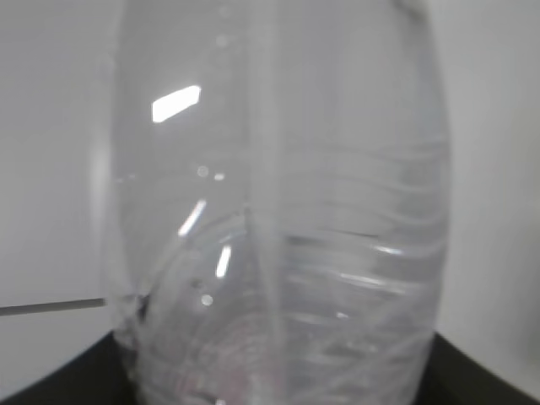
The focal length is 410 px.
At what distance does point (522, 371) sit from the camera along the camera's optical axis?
0.244 meters

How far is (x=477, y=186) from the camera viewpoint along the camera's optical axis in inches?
10.81

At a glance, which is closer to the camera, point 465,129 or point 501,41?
point 501,41

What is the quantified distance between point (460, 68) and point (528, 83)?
6.6 cm

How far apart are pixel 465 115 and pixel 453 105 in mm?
16

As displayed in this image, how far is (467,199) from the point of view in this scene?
0.943 ft

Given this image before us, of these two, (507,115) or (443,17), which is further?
(443,17)

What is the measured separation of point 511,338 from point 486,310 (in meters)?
0.026

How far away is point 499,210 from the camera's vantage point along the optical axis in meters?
0.255

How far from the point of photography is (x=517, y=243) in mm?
241

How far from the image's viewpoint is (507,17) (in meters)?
0.235

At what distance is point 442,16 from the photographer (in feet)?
0.978

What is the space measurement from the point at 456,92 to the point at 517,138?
67 mm

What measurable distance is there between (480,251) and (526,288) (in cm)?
4.3

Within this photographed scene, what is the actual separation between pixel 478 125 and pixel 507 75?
0.123 feet

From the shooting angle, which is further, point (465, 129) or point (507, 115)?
point (465, 129)

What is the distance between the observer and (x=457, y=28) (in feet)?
0.928

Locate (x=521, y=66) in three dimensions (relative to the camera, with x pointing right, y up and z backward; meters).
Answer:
(0.137, 0.066, -0.227)

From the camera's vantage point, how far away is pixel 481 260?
277 mm

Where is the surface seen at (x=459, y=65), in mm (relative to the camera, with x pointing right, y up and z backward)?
(128, 84, -284)

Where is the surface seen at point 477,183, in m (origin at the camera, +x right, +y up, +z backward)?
(0.136, 0.003, -0.274)
